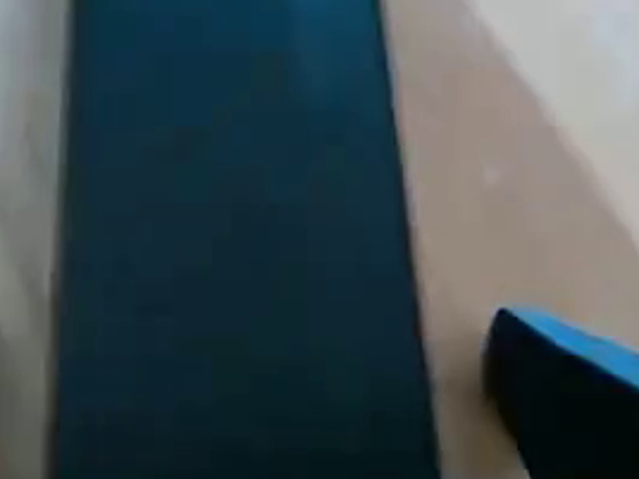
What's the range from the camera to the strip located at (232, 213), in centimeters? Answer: 11
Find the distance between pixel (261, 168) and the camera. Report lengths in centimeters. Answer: 12
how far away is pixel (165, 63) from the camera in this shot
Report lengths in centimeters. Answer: 12
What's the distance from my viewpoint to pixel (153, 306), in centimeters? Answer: 11
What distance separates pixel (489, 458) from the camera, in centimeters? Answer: 11
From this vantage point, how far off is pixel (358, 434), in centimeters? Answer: 11
